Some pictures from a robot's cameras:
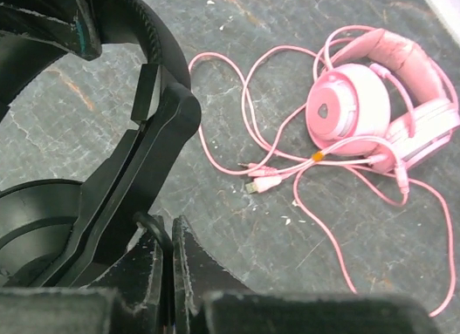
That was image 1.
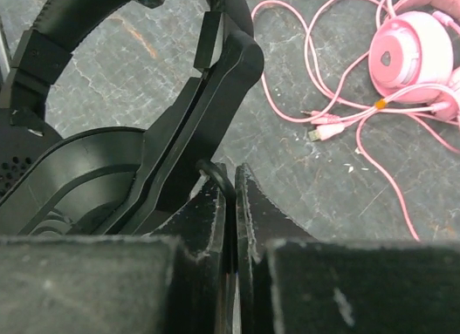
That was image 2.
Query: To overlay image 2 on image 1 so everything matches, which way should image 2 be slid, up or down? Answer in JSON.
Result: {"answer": "down"}
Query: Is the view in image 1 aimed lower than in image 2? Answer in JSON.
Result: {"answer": "no"}
